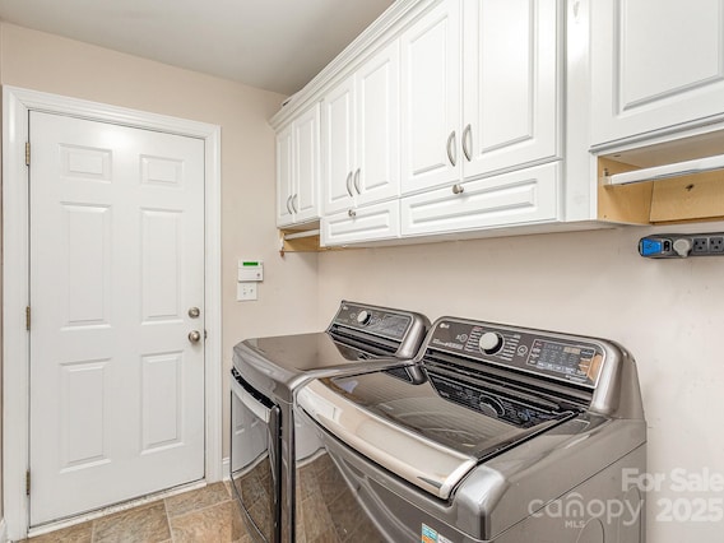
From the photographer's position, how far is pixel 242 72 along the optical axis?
7.68 ft

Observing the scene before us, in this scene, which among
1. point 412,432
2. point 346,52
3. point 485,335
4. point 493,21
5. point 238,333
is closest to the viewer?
point 412,432

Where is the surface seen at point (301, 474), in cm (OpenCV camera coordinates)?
(-18, 60, 117)

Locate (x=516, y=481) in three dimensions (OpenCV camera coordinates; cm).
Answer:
(27, 37, 71)

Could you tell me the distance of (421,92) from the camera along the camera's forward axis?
1375 millimetres

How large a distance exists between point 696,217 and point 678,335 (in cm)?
31

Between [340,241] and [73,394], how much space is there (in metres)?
1.63

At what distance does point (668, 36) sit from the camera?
2.69ft

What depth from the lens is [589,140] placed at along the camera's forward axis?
37.3 inches

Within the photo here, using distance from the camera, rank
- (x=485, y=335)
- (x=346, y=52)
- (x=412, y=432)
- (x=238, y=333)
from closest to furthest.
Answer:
(x=412, y=432) → (x=485, y=335) → (x=346, y=52) → (x=238, y=333)

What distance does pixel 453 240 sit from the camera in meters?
1.68

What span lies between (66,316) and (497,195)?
7.10ft

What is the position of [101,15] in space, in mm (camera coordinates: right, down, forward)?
(-1223, -1197, 1811)

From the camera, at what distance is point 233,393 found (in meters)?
1.73

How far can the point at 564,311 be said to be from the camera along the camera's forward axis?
1.33 m

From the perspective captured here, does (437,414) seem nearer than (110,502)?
Yes

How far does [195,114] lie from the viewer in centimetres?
235

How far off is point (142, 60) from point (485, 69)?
1990mm

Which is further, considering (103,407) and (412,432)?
(103,407)

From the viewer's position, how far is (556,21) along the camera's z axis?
0.99 metres

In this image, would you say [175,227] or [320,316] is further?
[320,316]

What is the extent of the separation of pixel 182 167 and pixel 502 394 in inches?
82.9

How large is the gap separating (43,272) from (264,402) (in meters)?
1.45
